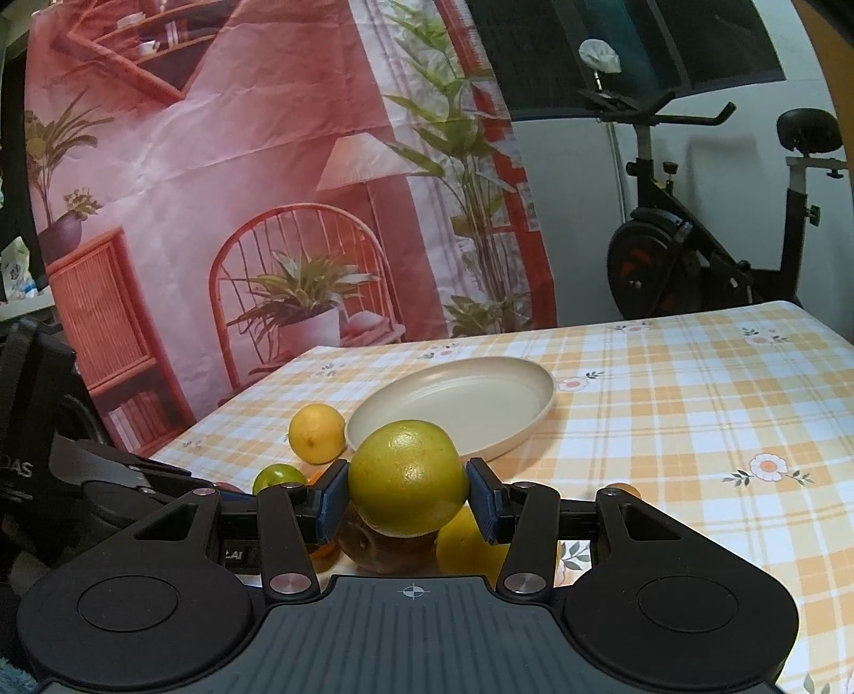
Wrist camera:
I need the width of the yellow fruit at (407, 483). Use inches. 1.5 in
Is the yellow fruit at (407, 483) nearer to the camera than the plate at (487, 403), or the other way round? the yellow fruit
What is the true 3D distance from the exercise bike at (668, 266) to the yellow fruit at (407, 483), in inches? 53.1 in
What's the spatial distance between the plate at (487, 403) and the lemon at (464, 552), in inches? 8.8 in
